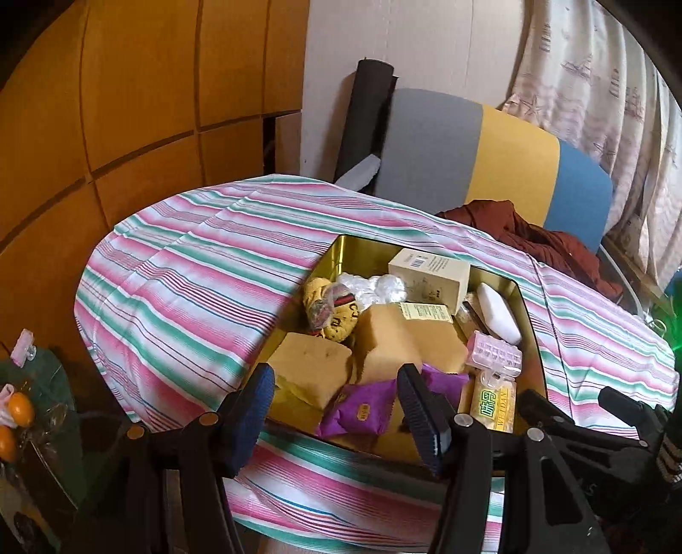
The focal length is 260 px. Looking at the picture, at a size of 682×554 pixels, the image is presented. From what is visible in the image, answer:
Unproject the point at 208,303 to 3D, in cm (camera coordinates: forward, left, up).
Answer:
(31.0, 16.3, -0.7)

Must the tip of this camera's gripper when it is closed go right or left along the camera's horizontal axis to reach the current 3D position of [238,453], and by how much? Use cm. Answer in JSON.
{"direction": "left", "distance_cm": 3.0}

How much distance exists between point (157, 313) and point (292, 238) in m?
0.248

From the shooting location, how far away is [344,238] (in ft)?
1.180

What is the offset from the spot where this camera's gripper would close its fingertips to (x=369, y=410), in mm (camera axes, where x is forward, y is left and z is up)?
(49, -25, -48)

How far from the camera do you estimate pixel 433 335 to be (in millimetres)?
251

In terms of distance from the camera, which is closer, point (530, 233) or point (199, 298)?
point (199, 298)

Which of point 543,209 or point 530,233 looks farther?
point 543,209

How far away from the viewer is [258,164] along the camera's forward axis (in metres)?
0.978

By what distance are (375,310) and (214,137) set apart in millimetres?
815

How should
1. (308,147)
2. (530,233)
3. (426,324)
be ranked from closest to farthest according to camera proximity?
(426,324) → (530,233) → (308,147)

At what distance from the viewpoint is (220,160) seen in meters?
0.755

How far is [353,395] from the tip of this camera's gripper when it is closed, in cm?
7.8

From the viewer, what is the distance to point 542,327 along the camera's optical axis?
30.7 centimetres

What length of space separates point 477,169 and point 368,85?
1.921 feet

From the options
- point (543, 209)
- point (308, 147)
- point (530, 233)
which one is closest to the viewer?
point (530, 233)

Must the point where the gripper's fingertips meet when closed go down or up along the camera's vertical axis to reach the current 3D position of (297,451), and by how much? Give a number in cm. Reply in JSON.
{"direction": "down", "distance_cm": 9.4}

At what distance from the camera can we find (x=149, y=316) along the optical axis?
0.279 m

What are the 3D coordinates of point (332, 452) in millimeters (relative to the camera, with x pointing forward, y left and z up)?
(192, 2, -129)

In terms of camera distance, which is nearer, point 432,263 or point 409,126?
point 432,263

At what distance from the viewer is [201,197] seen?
54.9 centimetres

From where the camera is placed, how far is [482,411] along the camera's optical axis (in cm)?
19.6

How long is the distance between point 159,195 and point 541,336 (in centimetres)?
90.3

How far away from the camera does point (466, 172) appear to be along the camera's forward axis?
2.783ft

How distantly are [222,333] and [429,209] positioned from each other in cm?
95.6

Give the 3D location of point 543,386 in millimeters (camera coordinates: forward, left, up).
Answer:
(187, -206, -88)

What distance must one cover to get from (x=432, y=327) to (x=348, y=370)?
4.04 inches
